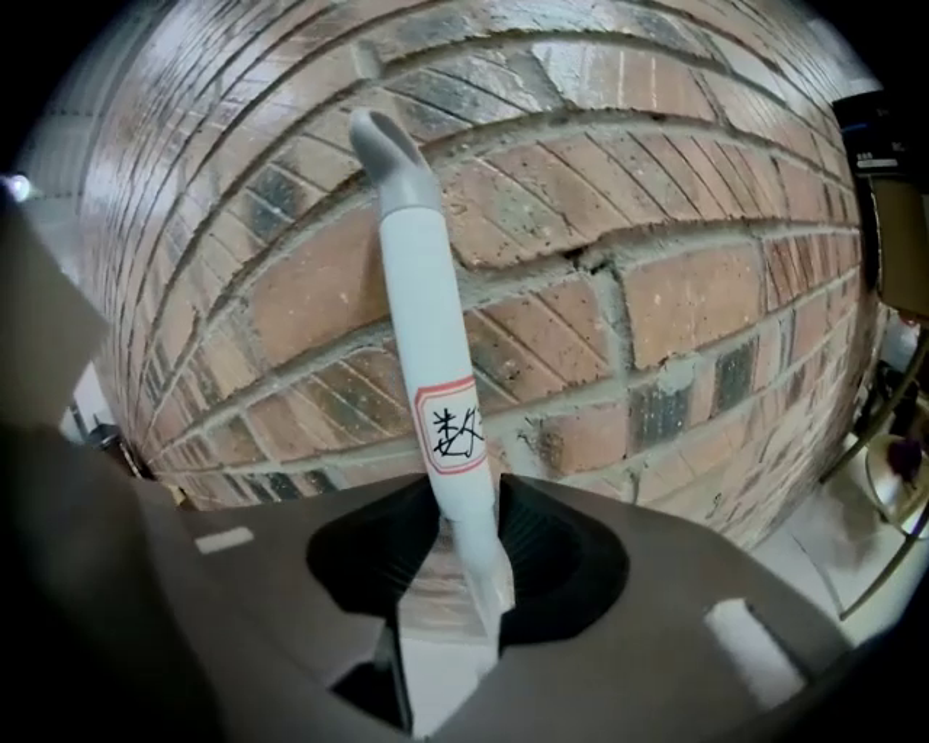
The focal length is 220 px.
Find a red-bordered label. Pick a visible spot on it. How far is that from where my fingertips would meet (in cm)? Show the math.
Where the fingertips would meet: pixel (453, 472), depth ≈ 10.7 cm
Red-bordered label: pixel (450, 424), depth ≈ 7.0 cm
Forward = object depth − fingertip depth = 7.0 − 10.7 = -3.7 cm
Right of the fingertips ≈ 0.2 cm
Down from the fingertips ≈ -3.5 cm
Straight-line distance = √(forward² + right² + down²) = √((-3.7)² + 0.2² + (-3.5)²) = 5.1 cm
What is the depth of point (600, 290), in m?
0.08
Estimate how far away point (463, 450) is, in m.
0.07
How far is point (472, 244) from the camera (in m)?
0.08
